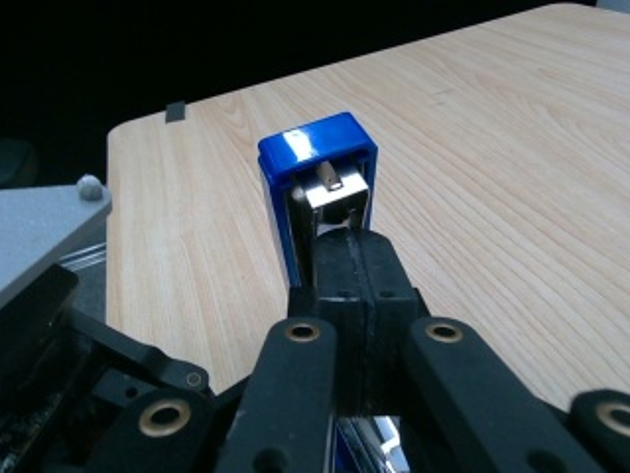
Which is at less depth: the spot at [349, 359] or the raised lid seen at [319, 148]?
The closer one is the spot at [349, 359].
Find the real distance, not the image one, between the raised lid seen at [319, 148] and the spot at [406, 385].
I'd say 5.6 centimeters.
Which is closest to the camera between the spot at [414, 144] and the spot at [477, 245]?
the spot at [477, 245]
Judging from the image, how far is the spot at [414, 144] from the spot at [534, 138]?
My estimate is 8.7 centimeters.
Of the spot at [406, 385] and the spot at [81, 267], which lies nearer to the camera?
The spot at [406, 385] is closer.
